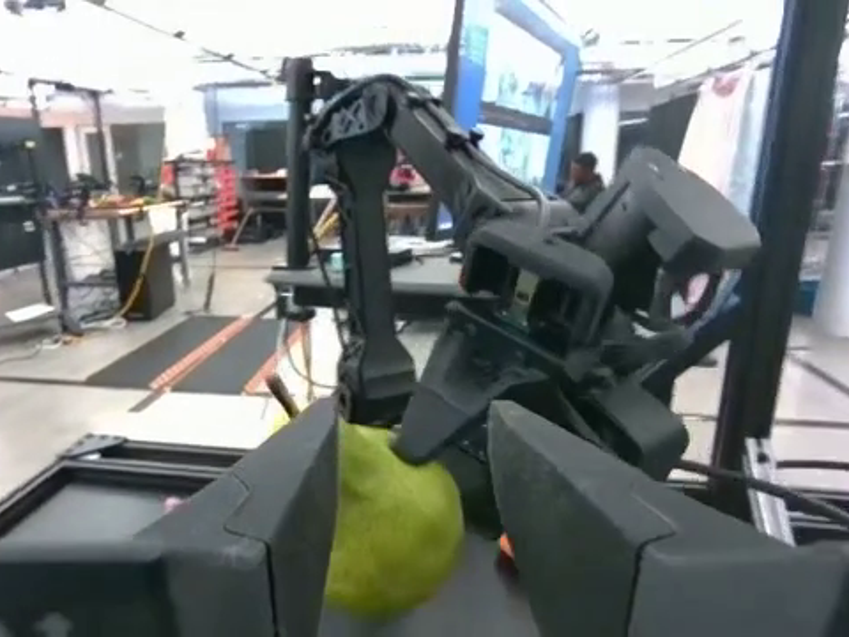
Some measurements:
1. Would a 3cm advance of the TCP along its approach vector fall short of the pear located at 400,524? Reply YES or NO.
YES
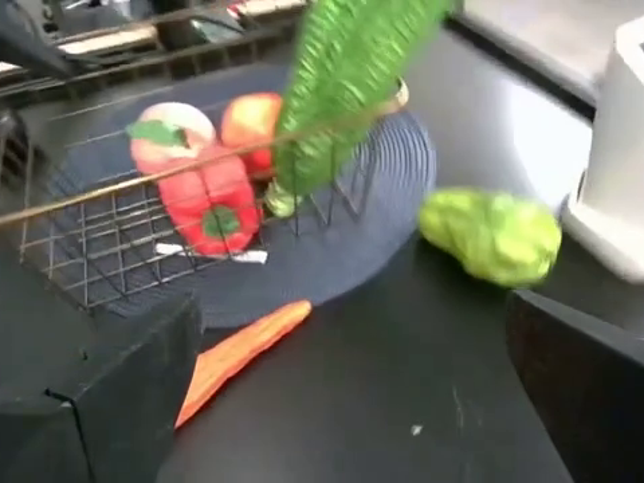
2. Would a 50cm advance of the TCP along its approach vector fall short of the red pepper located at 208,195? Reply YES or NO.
NO
